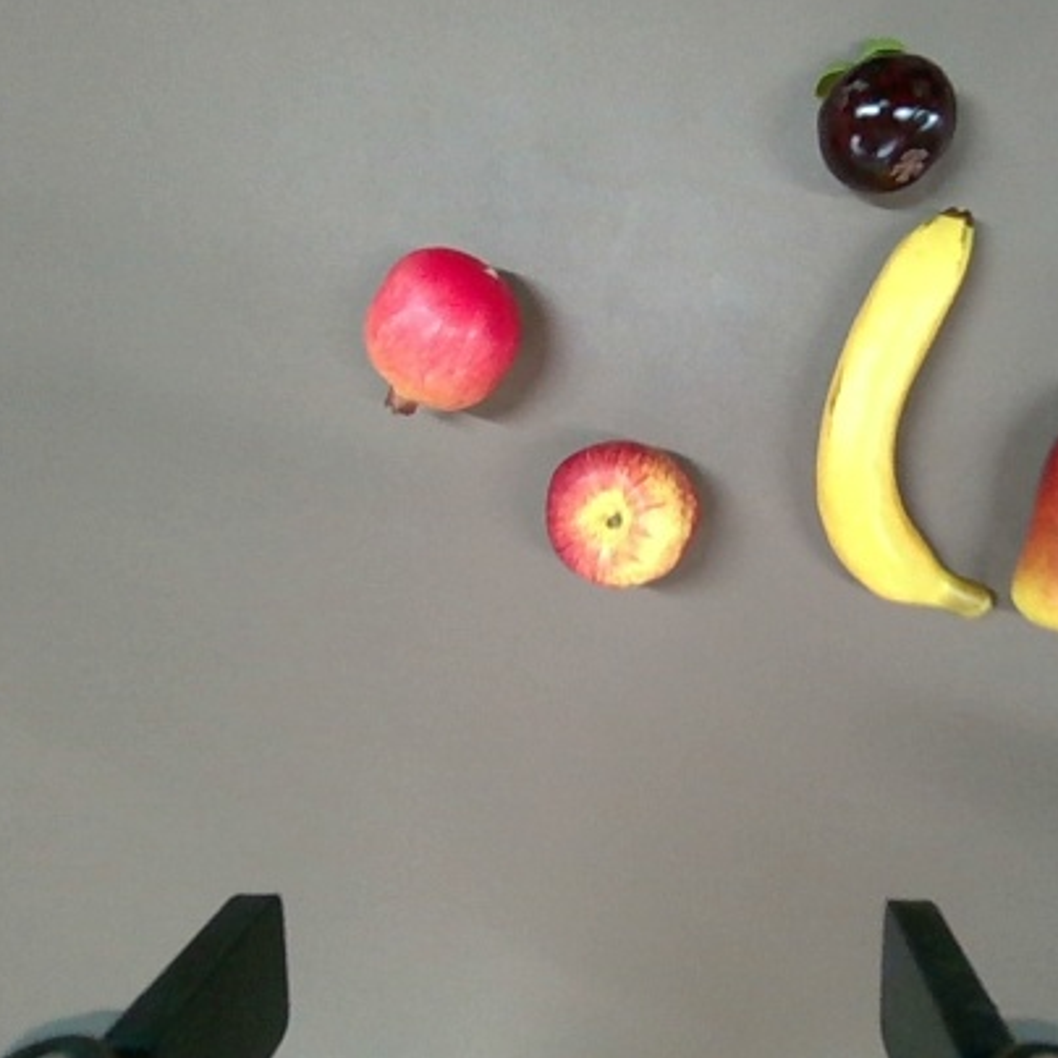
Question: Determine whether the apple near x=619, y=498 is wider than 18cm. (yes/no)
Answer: no

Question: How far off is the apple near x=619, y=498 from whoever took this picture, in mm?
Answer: 487

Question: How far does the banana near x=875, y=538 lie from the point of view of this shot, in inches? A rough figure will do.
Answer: 19

